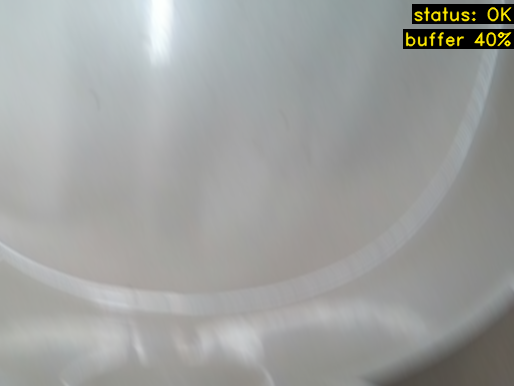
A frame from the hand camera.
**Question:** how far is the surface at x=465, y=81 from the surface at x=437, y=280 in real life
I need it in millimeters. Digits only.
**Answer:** 74

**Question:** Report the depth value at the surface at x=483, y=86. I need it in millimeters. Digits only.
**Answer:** 207

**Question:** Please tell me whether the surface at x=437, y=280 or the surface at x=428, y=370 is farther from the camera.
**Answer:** surface at x=428, y=370

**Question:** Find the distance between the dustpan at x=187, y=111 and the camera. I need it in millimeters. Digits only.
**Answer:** 209

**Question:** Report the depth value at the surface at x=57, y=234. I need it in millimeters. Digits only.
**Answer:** 202

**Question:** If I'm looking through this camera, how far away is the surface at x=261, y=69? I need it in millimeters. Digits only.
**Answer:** 210

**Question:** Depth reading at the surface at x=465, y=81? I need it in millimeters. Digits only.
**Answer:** 208

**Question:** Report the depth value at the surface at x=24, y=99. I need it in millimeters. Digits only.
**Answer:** 205

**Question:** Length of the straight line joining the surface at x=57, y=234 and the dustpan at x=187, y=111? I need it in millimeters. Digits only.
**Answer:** 64

